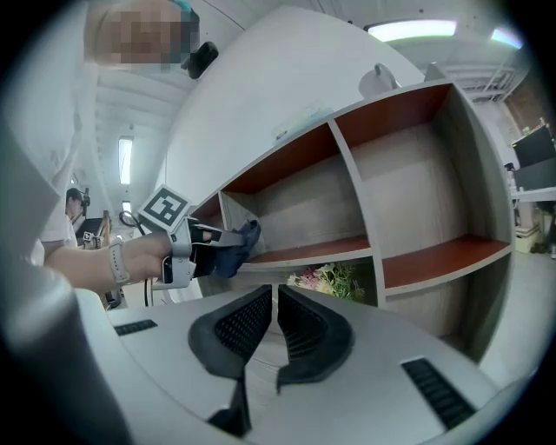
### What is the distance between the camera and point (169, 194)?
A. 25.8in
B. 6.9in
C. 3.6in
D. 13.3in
B.

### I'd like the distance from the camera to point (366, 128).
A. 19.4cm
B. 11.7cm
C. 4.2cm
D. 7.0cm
A.

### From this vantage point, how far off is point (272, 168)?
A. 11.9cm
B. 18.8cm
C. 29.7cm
C.

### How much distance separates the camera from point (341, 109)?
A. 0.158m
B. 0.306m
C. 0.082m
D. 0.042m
A.

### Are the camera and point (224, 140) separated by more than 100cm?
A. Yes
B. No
B.

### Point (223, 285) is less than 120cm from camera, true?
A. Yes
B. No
A.

